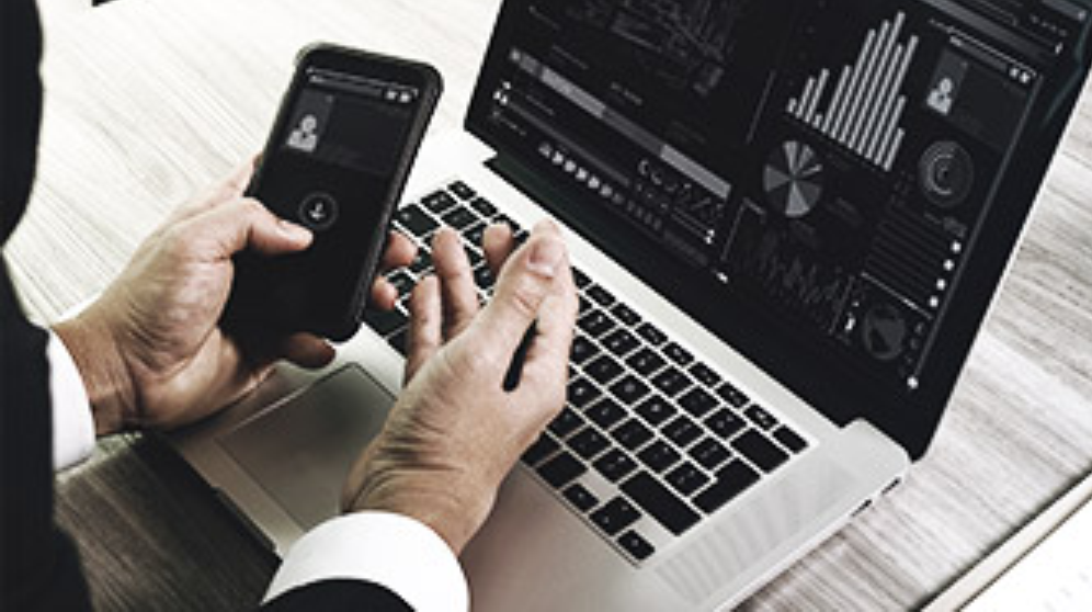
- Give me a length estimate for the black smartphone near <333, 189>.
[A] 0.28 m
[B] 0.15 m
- B
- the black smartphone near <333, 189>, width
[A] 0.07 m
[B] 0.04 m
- A
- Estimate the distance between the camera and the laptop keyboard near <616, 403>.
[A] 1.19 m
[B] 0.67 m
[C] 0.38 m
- A
